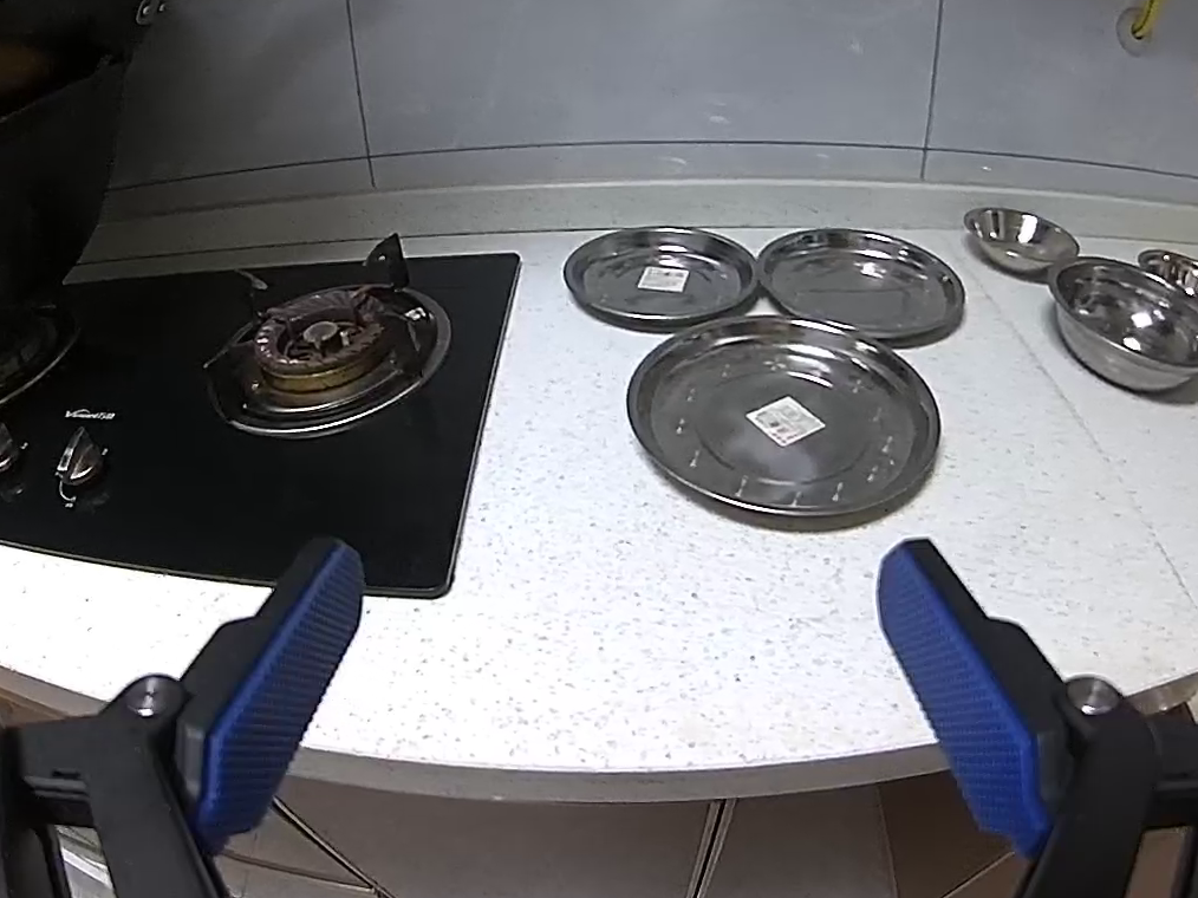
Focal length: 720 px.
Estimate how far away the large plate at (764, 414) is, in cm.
48.5
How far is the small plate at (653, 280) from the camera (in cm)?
63.7
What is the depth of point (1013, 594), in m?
0.35
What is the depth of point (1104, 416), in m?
0.47
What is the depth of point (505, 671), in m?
0.33
